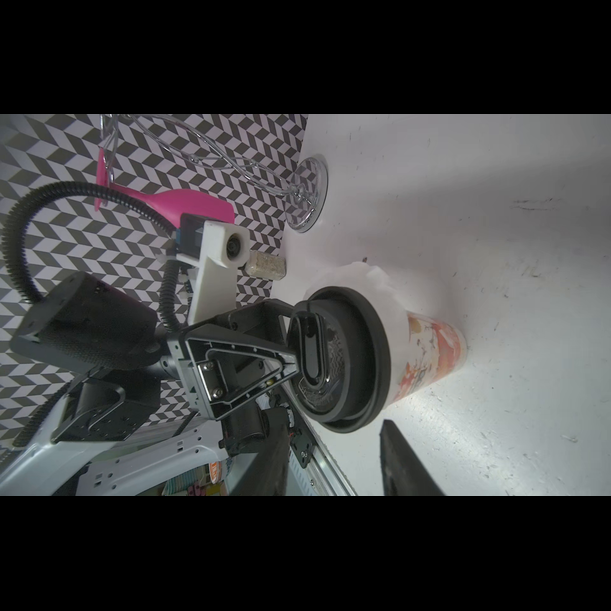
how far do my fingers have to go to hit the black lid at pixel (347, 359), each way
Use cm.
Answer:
1.6cm right; 1.7cm up; 2.5cm forward
